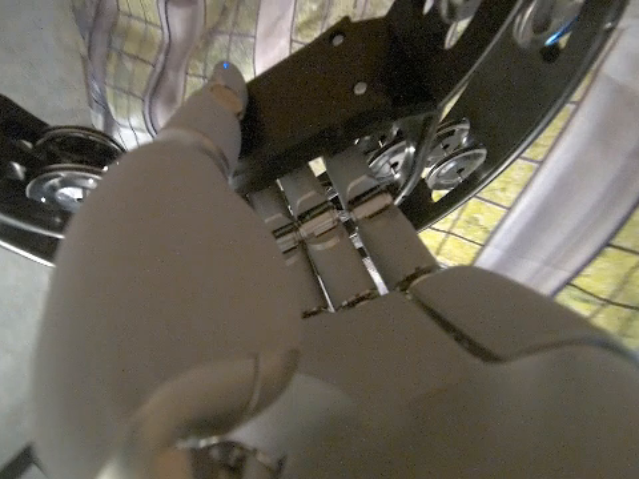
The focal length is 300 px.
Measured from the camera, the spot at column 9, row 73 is 61.8 centimetres away.
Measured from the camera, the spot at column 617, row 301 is 50.6 centimetres away.
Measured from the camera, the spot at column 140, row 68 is 59.3 centimetres away.
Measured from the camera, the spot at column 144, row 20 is 58.9 centimetres away.
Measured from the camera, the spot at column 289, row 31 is 47.3 centimetres away.
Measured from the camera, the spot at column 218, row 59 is 51.9 centimetres away.
